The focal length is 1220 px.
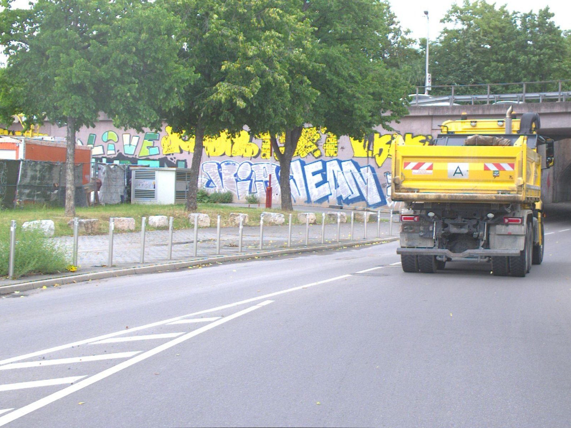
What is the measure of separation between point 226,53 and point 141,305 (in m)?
26.8

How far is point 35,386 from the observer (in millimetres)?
9444

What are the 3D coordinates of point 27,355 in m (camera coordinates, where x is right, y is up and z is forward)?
(-2.38, -1.30, 11.22)

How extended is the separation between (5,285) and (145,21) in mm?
18196

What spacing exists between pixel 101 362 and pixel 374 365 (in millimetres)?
2483

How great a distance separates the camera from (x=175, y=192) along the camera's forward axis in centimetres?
5267

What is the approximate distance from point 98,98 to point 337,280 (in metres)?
14.8

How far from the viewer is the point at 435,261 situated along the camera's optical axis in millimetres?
23885

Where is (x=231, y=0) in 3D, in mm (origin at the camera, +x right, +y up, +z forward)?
(-1975, 7767, 44779)

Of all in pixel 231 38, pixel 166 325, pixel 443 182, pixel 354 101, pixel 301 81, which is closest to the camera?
pixel 166 325

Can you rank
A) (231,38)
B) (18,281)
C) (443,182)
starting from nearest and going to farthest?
(18,281) < (443,182) < (231,38)

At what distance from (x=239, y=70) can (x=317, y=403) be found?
1293 inches

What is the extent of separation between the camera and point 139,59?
3421 centimetres

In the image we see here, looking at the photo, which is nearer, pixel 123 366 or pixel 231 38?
pixel 123 366

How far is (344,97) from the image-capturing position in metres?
49.3

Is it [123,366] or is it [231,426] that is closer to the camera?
[231,426]

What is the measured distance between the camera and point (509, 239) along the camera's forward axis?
76.8 feet

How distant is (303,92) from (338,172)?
2180 cm

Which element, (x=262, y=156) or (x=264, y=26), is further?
(x=262, y=156)

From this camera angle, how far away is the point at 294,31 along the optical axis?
141ft

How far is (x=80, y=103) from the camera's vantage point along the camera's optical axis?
34.3 meters

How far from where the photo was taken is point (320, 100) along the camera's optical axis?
44180mm

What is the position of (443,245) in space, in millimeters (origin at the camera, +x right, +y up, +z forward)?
(3017, -609, 23415)
